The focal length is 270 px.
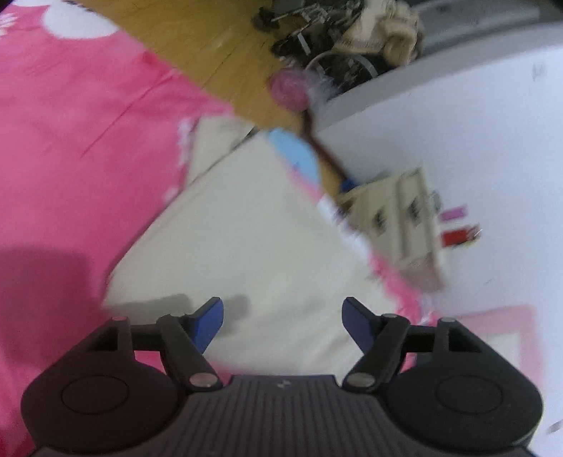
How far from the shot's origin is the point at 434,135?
1.219m

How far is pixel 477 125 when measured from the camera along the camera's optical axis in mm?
1067

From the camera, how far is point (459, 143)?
1199 mm

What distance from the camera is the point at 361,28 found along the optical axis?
106.9cm

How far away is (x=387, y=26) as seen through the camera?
0.980m

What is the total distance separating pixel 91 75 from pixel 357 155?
4.855ft

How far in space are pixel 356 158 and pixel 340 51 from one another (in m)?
0.663

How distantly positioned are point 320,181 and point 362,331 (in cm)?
142.6

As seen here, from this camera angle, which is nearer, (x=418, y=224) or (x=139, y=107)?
(x=139, y=107)

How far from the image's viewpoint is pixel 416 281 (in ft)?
3.773

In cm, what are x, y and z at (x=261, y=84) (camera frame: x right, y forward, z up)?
(-10.7, 131.1, 79.5)

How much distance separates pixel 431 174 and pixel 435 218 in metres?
0.509

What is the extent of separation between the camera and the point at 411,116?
1.177 m

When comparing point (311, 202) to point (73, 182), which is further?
point (311, 202)

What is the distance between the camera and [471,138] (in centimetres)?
114.3

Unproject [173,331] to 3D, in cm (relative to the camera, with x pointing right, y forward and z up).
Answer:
(-3.9, 8.6, -3.7)

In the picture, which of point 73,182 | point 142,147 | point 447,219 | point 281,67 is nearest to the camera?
point 73,182

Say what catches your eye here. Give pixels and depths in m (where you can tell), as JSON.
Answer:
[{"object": "bed", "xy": [66, 145], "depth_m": 0.159}, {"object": "garment", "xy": [266, 238]}]
